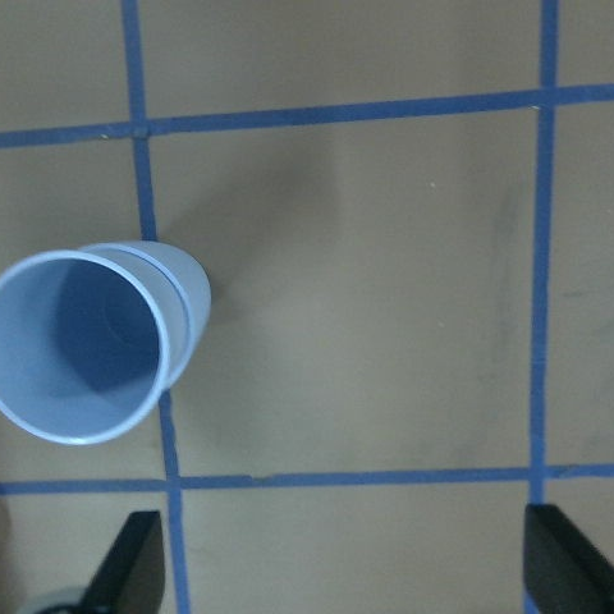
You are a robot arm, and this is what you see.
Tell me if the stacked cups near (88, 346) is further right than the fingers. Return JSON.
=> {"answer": false}
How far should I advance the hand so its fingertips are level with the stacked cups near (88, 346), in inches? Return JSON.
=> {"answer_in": 7.2}
